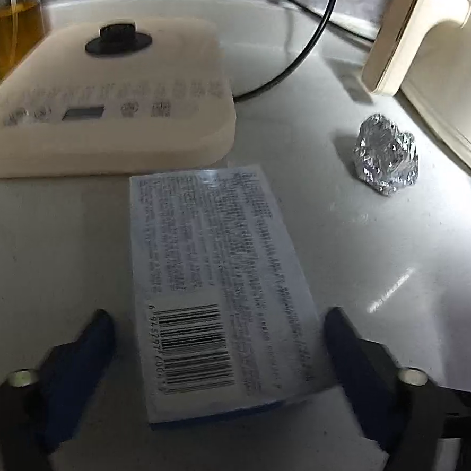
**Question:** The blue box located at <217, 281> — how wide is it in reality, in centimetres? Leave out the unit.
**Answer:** 6.3

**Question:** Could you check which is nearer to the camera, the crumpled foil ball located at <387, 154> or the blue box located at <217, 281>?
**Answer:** blue box

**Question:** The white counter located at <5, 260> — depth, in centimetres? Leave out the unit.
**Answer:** 13.5

